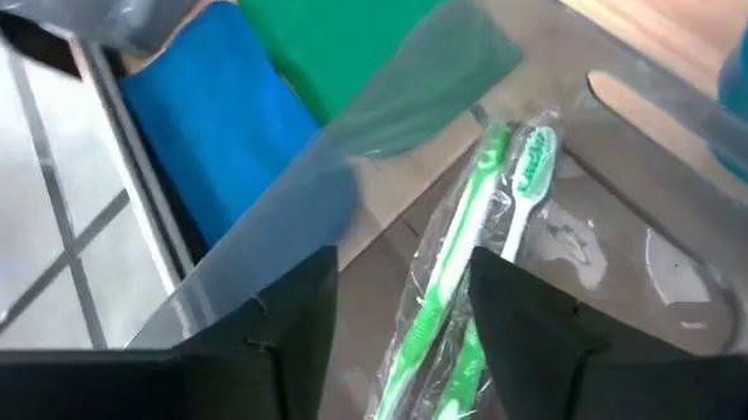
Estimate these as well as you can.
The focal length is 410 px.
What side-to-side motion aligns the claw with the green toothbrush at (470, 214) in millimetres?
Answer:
29 to the right
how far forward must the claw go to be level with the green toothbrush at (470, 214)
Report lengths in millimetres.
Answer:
62
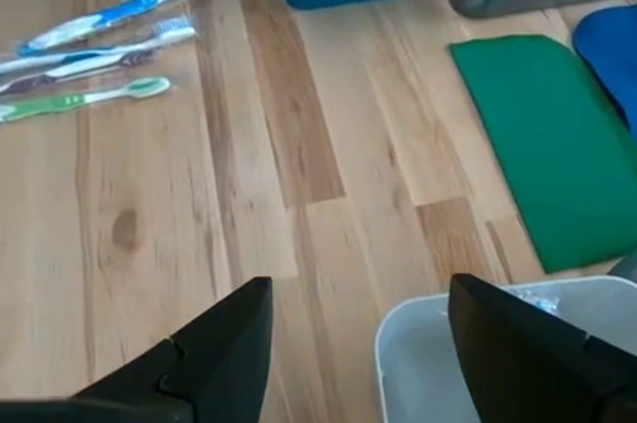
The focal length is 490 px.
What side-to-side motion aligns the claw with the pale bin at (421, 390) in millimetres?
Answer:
47 to the right
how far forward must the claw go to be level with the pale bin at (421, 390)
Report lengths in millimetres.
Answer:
135
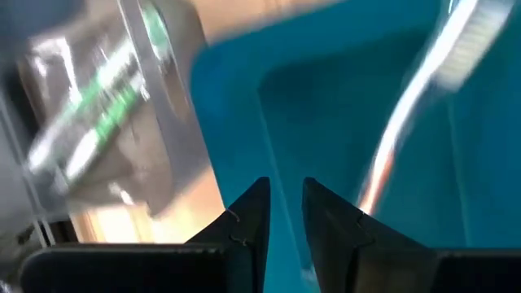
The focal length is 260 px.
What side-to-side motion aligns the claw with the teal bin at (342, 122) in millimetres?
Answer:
39 to the right
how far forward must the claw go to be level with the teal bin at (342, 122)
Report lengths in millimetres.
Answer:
63
